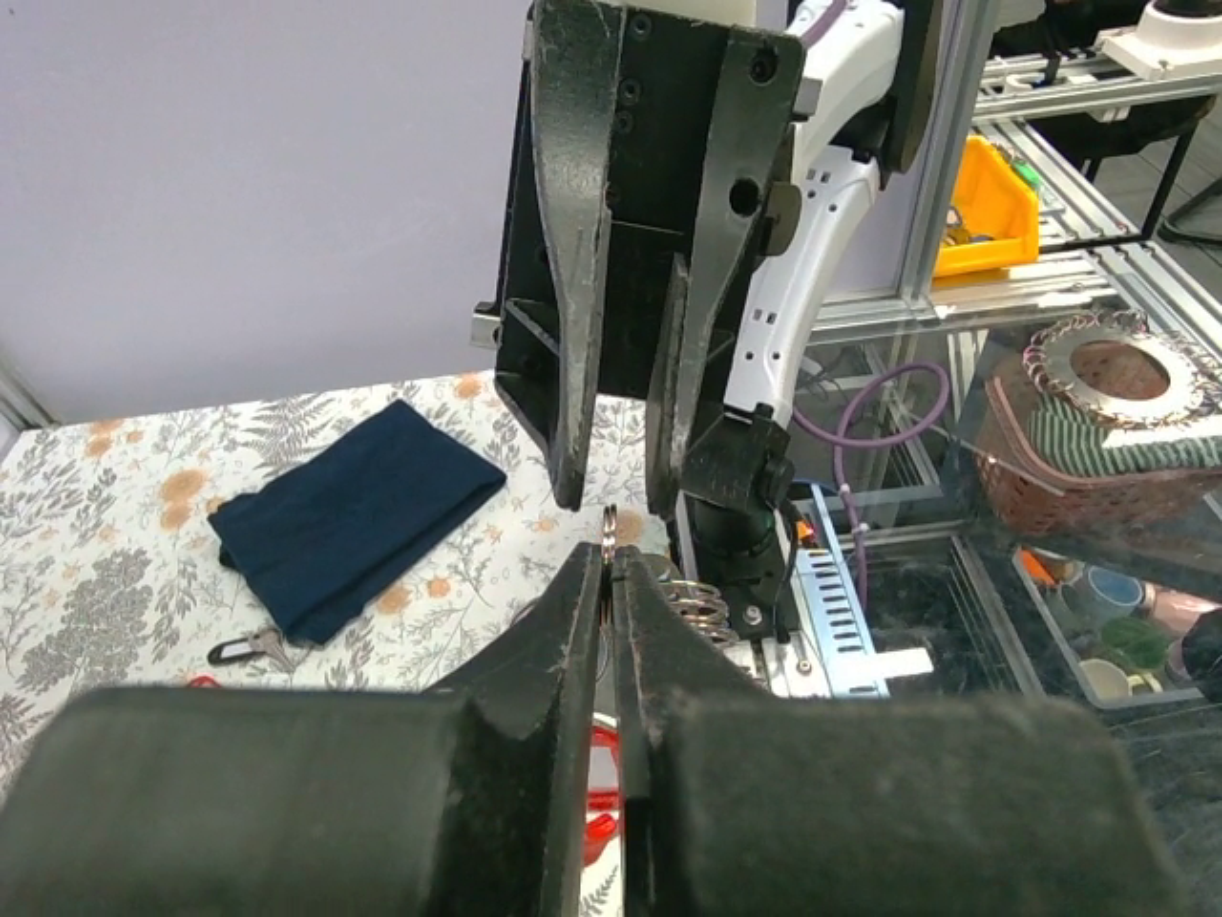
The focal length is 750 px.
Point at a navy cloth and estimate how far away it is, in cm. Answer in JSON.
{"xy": [319, 543], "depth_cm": 64.3}
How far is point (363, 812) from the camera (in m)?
0.032
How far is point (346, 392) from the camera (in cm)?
81.7
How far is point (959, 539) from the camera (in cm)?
60.5
